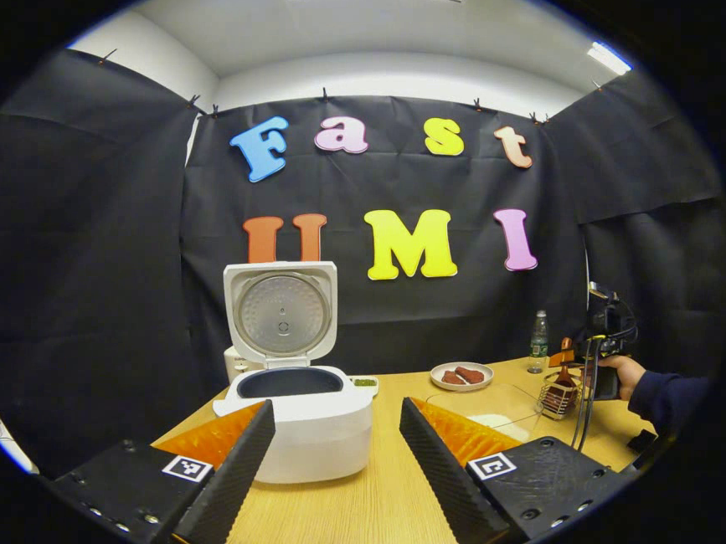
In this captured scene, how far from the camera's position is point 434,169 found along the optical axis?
3.263 ft

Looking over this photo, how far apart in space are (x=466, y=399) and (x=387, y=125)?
120.1cm

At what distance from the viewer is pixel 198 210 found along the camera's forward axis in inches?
34.90

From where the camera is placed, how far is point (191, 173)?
2.916 feet

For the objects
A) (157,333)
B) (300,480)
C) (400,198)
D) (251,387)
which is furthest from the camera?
(400,198)

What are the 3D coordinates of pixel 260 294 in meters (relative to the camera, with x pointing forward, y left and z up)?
(0.492, 0.200, -0.048)

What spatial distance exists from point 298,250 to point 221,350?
52.9cm

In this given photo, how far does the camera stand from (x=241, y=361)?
57.7 centimetres

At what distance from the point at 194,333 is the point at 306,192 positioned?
76.2 cm

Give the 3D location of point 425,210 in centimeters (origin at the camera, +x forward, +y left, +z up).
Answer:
(98.5, -24.2, 26.9)

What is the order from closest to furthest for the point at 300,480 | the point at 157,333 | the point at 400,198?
1. the point at 300,480
2. the point at 157,333
3. the point at 400,198

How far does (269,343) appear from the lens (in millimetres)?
510

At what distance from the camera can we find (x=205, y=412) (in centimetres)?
48.5

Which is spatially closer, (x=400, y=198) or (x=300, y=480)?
(x=300, y=480)

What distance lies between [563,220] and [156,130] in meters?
1.70

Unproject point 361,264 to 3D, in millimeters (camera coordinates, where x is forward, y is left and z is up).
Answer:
(967, 6, 30)

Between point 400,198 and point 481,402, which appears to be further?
point 400,198

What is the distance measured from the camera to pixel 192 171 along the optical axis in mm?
891

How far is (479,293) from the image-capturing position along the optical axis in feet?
3.05

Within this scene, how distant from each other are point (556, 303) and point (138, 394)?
1.59m

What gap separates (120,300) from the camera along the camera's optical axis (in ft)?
1.87

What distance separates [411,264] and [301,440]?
798mm

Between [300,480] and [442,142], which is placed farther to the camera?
[442,142]
